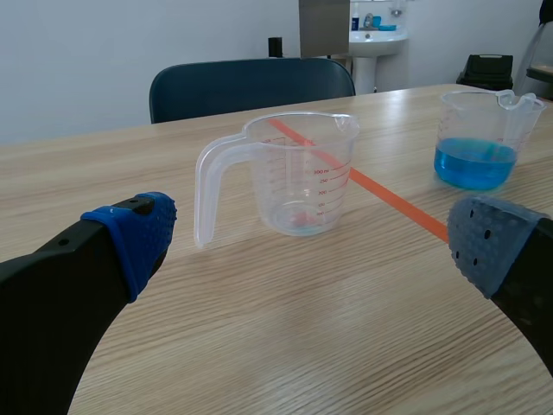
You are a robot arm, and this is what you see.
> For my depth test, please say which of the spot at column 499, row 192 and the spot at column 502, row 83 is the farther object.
the spot at column 502, row 83
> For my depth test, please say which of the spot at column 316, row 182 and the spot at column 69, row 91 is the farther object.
the spot at column 69, row 91
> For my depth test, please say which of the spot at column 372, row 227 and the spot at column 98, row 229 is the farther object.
the spot at column 372, row 227
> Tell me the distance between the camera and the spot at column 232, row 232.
~305mm
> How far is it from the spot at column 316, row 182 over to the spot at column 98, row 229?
~193mm
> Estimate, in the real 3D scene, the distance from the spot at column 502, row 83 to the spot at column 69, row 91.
~2370mm
